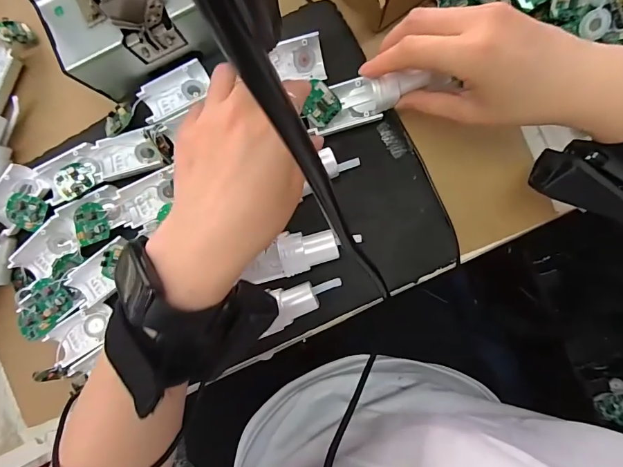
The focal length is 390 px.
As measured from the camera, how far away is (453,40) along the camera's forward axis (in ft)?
0.730

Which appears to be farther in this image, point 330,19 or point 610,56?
point 330,19

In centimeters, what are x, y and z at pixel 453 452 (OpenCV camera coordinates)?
(9.0, 13.9, 25.1)

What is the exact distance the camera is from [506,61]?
0.221 metres

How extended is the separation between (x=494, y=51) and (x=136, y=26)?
0.231m

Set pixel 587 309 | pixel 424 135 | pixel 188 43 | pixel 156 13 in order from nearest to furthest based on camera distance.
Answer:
pixel 156 13
pixel 188 43
pixel 424 135
pixel 587 309

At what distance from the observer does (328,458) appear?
27.5 cm

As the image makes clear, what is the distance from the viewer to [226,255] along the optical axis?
0.194 meters

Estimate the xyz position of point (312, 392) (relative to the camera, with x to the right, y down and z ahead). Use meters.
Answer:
(0.001, 0.168, 0.408)

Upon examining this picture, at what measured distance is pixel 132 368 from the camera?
0.622ft

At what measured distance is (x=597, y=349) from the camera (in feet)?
1.687

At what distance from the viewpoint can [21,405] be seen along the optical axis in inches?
13.94

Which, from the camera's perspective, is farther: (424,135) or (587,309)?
(587,309)

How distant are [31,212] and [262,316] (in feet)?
0.753

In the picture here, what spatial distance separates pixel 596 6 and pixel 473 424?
0.310m

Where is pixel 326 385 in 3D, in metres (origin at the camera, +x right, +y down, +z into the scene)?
(0.015, 0.161, 0.409)

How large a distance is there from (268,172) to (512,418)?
0.262m

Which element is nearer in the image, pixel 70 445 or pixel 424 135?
pixel 70 445

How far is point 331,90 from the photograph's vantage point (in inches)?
11.79

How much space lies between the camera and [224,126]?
0.658ft

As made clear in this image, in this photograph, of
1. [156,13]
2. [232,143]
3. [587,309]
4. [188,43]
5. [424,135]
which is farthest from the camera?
[587,309]

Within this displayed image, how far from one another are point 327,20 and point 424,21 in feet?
0.358
